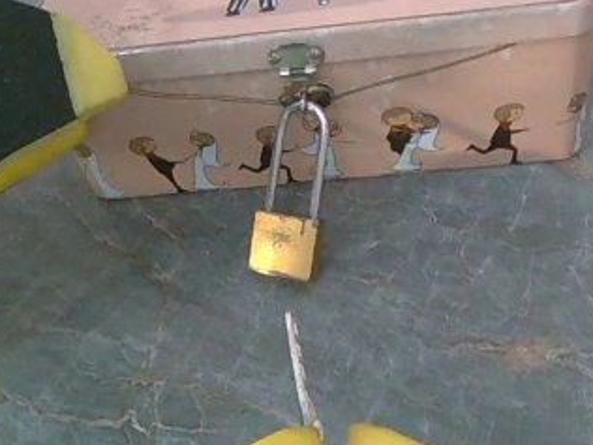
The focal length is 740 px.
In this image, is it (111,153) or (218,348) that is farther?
(111,153)

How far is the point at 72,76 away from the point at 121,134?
85 millimetres

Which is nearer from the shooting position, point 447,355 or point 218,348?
point 447,355

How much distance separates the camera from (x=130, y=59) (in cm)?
30.0

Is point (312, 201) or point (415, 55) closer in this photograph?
point (415, 55)

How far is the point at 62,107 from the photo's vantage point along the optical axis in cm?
24.2

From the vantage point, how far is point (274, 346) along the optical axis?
0.964 ft

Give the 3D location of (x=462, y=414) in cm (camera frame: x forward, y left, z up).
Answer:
(26.0, -5.9, -6.8)

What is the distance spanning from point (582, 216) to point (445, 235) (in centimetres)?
5.9

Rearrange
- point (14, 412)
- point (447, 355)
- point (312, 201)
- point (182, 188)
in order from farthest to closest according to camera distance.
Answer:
point (182, 188)
point (312, 201)
point (14, 412)
point (447, 355)

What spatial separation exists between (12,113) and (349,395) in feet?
0.497

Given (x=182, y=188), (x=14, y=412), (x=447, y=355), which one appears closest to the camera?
(x=447, y=355)

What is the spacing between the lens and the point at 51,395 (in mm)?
299

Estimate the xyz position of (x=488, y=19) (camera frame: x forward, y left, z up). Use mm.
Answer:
(271, -73, 77)

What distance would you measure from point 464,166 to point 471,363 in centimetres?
9.9

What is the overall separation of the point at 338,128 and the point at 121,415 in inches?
5.76

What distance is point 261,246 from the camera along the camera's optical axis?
0.308 m

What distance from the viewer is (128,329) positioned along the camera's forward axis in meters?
0.313

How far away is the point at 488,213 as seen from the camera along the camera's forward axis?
31.7cm

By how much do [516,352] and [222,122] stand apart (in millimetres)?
156

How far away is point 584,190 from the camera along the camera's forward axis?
31.5 cm

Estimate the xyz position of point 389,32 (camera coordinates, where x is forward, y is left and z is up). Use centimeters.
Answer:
(28.0, -3.6, 7.3)

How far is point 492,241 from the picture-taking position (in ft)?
1.007
